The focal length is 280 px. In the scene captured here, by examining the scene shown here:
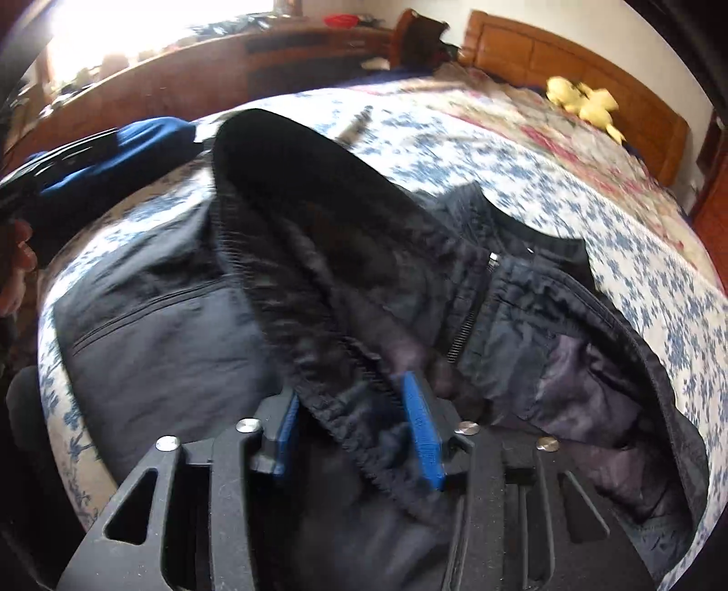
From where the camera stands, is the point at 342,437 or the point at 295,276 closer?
the point at 342,437

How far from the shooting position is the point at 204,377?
122 mm

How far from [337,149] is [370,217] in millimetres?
62

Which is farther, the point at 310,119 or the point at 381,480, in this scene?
the point at 310,119

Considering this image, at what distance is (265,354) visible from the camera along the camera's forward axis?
13.8 cm

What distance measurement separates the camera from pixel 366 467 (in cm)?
10.3

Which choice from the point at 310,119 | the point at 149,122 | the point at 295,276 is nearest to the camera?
the point at 295,276

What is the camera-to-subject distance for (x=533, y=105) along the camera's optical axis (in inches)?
33.09

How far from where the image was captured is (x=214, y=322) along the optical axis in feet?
0.468

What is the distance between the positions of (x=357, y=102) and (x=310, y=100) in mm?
118

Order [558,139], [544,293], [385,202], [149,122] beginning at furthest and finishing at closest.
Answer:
[558,139], [149,122], [385,202], [544,293]

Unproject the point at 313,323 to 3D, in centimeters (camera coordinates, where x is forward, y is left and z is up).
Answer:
(12.7, 2.0, -1.0)

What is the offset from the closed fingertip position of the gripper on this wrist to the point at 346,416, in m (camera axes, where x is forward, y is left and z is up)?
(-0.021, 0.005, -0.011)

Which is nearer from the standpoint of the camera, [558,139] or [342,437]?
[342,437]

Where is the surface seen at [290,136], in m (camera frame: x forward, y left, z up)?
(0.177, 0.050, 0.122)

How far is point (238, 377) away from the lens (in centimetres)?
12.6

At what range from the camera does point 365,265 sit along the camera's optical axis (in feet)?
0.622

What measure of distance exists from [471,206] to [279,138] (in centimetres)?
19.3

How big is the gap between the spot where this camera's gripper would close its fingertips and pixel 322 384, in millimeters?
23

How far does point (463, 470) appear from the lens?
60 millimetres

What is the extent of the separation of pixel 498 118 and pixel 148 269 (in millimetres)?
918

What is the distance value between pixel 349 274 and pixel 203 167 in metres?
0.331

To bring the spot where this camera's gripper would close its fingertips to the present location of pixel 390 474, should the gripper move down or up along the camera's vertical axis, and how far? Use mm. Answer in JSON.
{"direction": "down", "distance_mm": 38}

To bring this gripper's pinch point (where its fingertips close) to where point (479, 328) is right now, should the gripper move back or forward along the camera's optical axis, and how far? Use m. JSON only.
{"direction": "forward", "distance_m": 0.057}

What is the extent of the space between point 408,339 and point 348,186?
0.128 metres

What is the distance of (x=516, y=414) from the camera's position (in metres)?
0.141

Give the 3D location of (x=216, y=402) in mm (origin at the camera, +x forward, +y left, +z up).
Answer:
(116, 67, -48)
